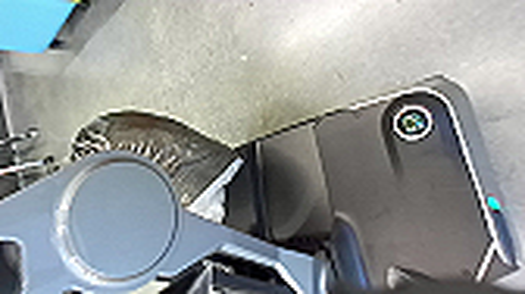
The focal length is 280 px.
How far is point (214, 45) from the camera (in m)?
1.052
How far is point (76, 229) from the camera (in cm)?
23.6
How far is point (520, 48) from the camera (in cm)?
56.7
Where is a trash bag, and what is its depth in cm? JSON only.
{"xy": [157, 148], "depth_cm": 47.9}
